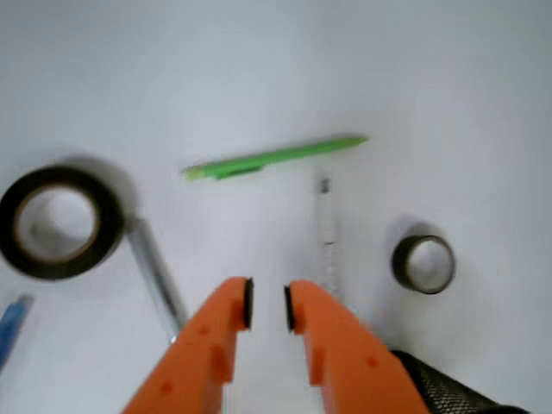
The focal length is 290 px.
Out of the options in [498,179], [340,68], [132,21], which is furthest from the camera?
[498,179]

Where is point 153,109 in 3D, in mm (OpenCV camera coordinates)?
(-90, -70, 202)

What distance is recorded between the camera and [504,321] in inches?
10.86

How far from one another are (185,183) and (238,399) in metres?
0.154

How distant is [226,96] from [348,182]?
11.5 cm

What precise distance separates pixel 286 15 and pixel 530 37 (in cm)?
27.1

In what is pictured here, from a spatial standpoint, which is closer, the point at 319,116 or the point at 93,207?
the point at 93,207

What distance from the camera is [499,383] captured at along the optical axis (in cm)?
26.8

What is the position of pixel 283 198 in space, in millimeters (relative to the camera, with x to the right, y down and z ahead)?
(-2, -10, 224)

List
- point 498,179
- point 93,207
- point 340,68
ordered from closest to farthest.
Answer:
point 93,207 → point 340,68 → point 498,179

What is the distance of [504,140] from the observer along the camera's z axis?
0.950 feet

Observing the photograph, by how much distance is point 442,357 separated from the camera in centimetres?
25.3

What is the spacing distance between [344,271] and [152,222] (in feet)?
0.481

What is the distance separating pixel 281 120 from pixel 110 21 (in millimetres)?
131

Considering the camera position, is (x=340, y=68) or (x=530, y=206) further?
(x=530, y=206)

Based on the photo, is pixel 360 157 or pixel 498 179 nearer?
pixel 360 157

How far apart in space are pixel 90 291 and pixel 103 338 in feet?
0.101

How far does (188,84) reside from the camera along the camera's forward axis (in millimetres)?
209

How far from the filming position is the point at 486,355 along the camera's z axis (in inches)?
10.48

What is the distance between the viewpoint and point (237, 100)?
8.57 inches

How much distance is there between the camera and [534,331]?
286mm

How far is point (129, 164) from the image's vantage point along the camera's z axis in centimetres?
19.6

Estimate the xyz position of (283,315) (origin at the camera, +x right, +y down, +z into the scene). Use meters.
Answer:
(-0.002, 0.076, 0.217)
